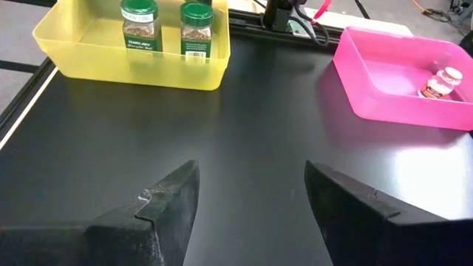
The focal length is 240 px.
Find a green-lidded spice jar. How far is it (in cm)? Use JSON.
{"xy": [196, 11], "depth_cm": 31.8}
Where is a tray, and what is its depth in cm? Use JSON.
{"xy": [386, 63], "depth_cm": 51.7}
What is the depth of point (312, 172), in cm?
9.8
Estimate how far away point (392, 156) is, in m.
0.365
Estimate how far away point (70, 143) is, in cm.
28.9
